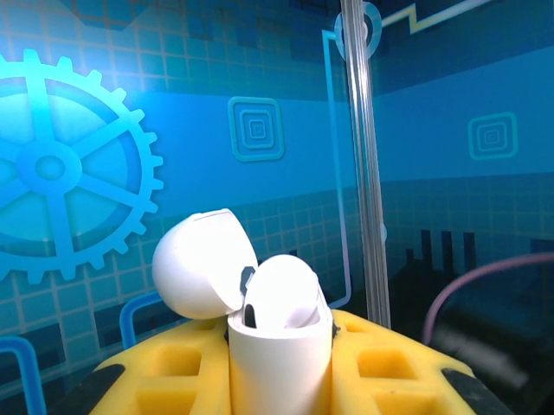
Does the camera see the spot at pixel <142, 217> from a shorter distance than the white case at <279, 354>?
a) Yes
b) No
Answer: b)
Distance between the spot at pixel <370, 84> and the white case at <279, 354> please
a) 4036 millimetres
b) 2333 millimetres
c) 780 millimetres
d) 1349 millimetres
Answer: c)
Check whether the distance from the camera to the spot at pixel <370, 84> is below 500 millimetres.
a) No
b) Yes
Answer: a)
From the camera, how far is the spot at pixel <88, 207>?
a) 292 millimetres
b) 189 millimetres
c) 452 millimetres
d) 700 millimetres
Answer: c)
What's the depth to the spot at pixel <74, 31>?
a) 797 millimetres
b) 441 millimetres
Answer: b)
